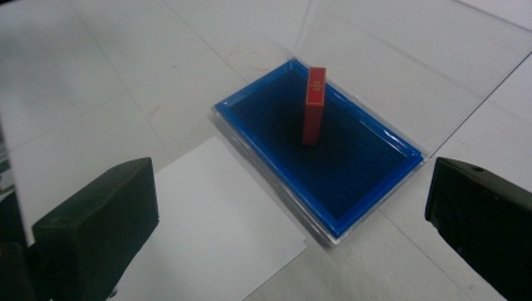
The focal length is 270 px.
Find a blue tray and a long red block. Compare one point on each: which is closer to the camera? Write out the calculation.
Blue tray: pixel (340, 173), depth ~ 17.8 cm
Long red block: pixel (315, 103), depth ~ 15.5 cm
Comparison: 15.5 < 17.8
Closer to the camera: long red block
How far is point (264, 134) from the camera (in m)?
0.198
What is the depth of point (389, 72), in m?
0.246
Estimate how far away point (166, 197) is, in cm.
19.4
